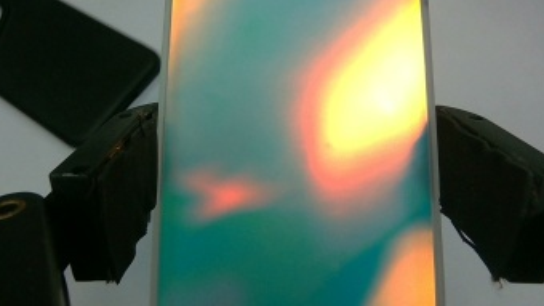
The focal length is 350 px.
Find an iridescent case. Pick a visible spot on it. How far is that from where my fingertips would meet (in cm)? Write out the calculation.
Where the fingertips would meet: pixel (292, 137), depth ≈ 11.4 cm
Iridescent case: pixel (300, 106), depth ≈ 8.1 cm
Ahead = object depth - fingertip depth = 8.1 - 11.4 = -3.3 cm
Right of the fingertips ≈ -0.1 cm
Down from the fingertips ≈ -0.9 cm
Total distance = √(ahead² + right² + down²) = √((-3.3)² + (-0.1)² + (-0.9)²) = 3.4 cm
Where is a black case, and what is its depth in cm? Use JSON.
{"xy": [36, 55], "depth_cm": 22.7}
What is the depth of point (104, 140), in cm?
7.5
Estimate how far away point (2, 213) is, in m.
0.064
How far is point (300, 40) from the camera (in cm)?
8.3
